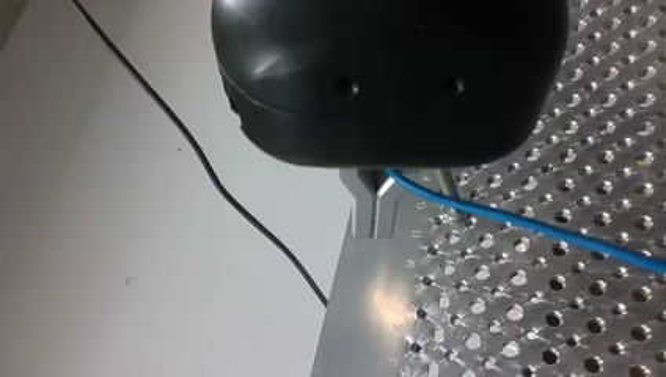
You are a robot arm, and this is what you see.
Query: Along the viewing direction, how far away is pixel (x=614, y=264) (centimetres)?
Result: The camera is 25.7 cm from pixel (x=614, y=264).
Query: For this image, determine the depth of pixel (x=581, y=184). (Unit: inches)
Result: 11.0 in from the camera.
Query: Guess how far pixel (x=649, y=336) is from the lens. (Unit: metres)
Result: That's 0.239 m.
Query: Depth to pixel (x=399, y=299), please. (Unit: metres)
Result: It's 0.293 m away.
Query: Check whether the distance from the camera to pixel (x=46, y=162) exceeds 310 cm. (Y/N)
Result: N
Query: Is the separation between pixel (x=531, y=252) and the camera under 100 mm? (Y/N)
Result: N
